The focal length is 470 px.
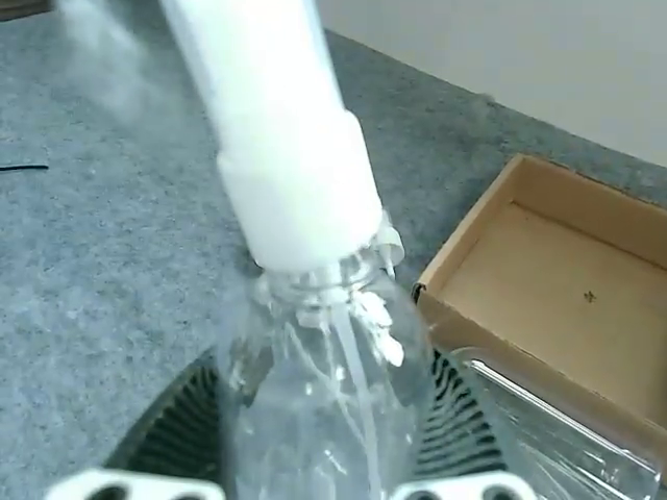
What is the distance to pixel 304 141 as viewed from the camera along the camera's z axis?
69 millimetres

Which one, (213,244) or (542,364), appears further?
(213,244)

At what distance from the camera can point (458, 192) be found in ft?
1.179

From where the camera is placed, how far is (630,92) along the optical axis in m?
0.379

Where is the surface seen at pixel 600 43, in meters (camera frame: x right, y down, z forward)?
(0.203, -0.165, 0.374)

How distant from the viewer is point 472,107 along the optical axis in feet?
1.459

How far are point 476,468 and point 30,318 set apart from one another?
0.268m

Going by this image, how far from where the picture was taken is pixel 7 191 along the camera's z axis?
1.086 ft

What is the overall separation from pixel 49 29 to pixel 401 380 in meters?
0.590

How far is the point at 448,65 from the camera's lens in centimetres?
47.0

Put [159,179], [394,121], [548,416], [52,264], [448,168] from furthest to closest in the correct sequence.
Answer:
[394,121], [448,168], [159,179], [52,264], [548,416]

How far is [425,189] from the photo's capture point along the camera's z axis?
36.0cm

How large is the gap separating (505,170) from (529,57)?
16.4 cm

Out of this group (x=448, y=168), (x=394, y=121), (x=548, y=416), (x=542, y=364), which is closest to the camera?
(x=542, y=364)

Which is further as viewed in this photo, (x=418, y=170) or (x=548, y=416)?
(x=418, y=170)

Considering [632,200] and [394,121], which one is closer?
[632,200]

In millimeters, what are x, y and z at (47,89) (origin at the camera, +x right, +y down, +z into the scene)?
(-268, -145, 424)

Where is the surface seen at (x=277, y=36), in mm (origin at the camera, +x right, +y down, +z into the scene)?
(-9, -29, 64)

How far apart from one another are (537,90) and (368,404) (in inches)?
16.36

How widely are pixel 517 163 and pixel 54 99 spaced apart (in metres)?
0.389

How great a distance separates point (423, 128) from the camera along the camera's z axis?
417mm

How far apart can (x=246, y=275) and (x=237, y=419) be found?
0.203 meters

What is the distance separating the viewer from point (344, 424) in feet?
0.296
